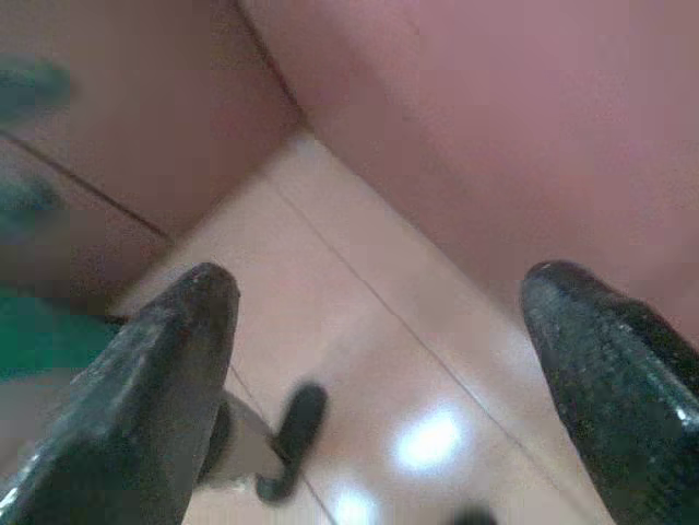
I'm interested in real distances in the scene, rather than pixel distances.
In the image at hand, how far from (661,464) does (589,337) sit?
20mm

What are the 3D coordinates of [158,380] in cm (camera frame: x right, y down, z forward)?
(-2.7, 1.8, 6.2)

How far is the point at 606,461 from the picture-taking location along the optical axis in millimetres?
71

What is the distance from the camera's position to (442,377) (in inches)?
28.48

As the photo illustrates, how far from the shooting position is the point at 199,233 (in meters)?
0.954

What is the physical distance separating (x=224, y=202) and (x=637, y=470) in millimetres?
908

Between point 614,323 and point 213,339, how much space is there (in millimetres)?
70

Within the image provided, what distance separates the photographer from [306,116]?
84.3 cm

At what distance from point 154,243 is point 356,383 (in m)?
0.485

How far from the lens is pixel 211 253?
0.925 meters

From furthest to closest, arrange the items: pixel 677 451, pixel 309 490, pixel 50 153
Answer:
pixel 309 490, pixel 50 153, pixel 677 451

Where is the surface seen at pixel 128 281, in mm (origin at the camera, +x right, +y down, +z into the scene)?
(-453, 54, 899)

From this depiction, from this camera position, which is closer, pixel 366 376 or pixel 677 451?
pixel 677 451

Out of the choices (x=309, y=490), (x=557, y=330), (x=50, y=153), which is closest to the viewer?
(x=557, y=330)

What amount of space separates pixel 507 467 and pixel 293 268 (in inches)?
19.54

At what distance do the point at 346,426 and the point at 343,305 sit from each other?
8.11 inches

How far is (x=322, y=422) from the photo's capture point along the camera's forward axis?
72.8 cm

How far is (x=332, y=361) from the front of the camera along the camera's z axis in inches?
30.35

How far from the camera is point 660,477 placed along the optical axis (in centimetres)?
6.1

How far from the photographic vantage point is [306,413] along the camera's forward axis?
0.714 meters

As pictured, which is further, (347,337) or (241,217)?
(241,217)

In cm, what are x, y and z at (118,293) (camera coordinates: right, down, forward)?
(-47.5, 7.9, 90.3)

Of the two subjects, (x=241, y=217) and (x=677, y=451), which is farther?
(x=241, y=217)
